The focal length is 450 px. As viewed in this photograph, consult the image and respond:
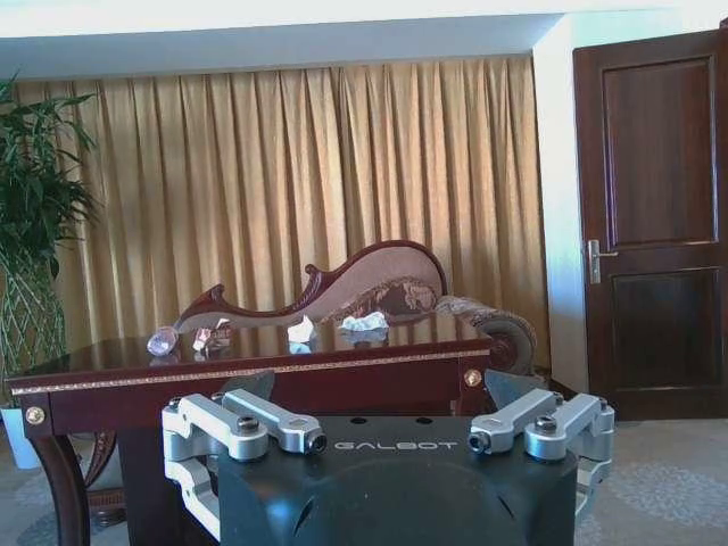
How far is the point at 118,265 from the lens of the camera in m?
3.13

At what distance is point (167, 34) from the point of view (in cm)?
234.7

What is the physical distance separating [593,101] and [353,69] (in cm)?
163.9

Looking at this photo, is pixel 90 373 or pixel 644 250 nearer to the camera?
pixel 90 373

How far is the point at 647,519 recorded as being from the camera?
1598 millimetres

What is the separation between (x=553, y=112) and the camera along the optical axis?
2.65 metres

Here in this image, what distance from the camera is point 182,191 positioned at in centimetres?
314.8

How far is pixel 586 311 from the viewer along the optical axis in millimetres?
2424

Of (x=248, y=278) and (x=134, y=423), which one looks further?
(x=248, y=278)

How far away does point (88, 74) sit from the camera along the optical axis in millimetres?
2819

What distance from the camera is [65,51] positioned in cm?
246.7

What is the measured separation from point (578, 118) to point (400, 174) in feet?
4.15

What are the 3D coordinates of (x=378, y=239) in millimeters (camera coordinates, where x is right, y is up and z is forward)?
(137, 268, 3270)

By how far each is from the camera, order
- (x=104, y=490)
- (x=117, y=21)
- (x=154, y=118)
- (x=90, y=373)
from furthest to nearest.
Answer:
1. (x=154, y=118)
2. (x=117, y=21)
3. (x=104, y=490)
4. (x=90, y=373)

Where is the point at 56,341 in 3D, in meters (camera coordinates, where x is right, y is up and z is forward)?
(-1.736, -0.377, 2.522)

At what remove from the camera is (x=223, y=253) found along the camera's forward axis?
10.454ft

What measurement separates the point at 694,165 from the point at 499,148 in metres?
1.28

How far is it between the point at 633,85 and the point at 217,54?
2332mm

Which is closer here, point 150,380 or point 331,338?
point 150,380

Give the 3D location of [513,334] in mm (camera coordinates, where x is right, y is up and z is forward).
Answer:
(652, -250, 1883)

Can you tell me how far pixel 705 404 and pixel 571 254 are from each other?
1.04 metres

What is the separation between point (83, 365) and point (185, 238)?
216.9cm

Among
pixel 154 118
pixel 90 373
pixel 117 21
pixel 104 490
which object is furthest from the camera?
pixel 154 118
